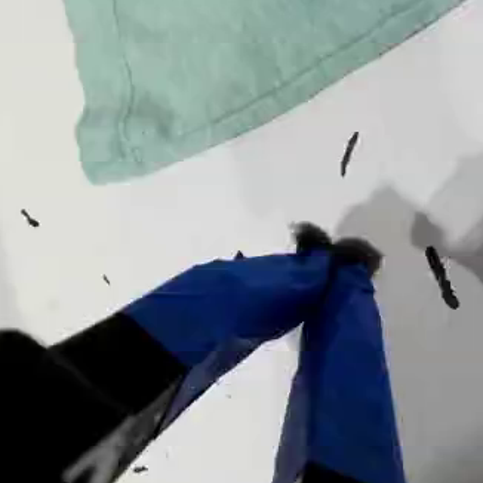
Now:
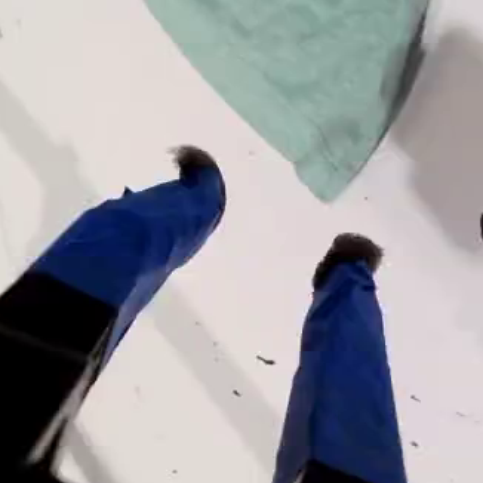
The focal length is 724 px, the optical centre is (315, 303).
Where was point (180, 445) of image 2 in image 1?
out of view
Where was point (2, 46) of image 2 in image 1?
out of view
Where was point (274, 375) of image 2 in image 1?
[39, 246]
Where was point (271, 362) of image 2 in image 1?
[41, 228]
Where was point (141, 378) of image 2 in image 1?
out of view
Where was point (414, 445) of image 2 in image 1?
hidden
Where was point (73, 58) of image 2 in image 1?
out of view
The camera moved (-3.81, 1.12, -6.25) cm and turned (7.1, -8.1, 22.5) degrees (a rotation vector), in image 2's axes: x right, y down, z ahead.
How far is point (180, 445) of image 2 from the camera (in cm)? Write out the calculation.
Match in image 1: out of view, so can't triangulate
Depth ≈ 40.3 cm
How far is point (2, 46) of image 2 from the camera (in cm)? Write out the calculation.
Match in image 1: out of view, so can't triangulate
Depth ≈ 39.3 cm
